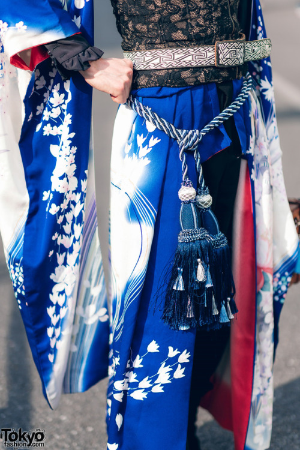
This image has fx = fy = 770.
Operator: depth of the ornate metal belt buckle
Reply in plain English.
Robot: Roughly 1.5 m.
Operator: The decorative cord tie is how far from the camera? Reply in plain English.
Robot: I'd say 1.5 m.
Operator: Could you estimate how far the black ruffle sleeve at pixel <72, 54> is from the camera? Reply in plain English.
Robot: I'd say 1.5 m.
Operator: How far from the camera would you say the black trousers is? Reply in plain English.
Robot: 1.6 m or so.
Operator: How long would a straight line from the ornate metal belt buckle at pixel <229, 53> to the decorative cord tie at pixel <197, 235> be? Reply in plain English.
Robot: Just about 0.4 m.
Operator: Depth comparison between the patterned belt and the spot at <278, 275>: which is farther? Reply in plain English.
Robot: The spot at <278, 275>, by depth.
